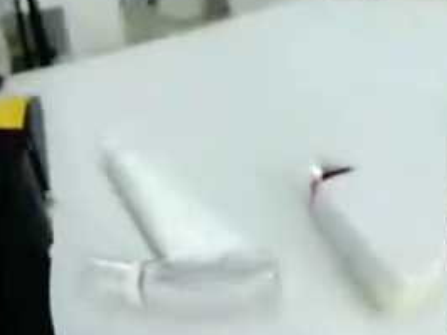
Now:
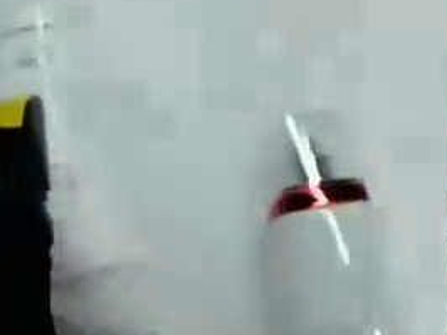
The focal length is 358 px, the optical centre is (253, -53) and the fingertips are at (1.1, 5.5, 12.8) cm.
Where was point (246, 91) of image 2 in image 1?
[256, 182]
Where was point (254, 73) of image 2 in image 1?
[260, 170]
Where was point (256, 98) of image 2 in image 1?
[265, 185]
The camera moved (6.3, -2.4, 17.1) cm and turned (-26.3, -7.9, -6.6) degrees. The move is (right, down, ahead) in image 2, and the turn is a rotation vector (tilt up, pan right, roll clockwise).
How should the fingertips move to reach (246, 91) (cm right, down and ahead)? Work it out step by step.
In image 1: (256, 182)
Lens distortion: too large to triangulate
Depth ≈ 20.2 cm
Right of the camera ≈ -0.4 cm
Down from the camera ≈ 8.6 cm
From the fingertips = (right, down, depth) - fingertips = (-0.4, 8.6, 20.2) - (1.1, 5.5, 12.8) = (-1.5, 3.1, 7.4) cm
Would closing now pinch that exact spot? no
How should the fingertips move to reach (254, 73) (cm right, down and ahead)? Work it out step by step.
In image 1: (260, 170)
Lens distortion: too large to triangulate
Depth ≈ 21.6 cm
Right of the camera ≈ 0.1 cm
Down from the camera ≈ 7.9 cm
From the fingertips = (right, down, depth) - fingertips = (0.1, 7.9, 21.6) - (1.1, 5.5, 12.8) = (-1.0, 2.4, 8.8) cm
Would closing now pinch that exact spot? no
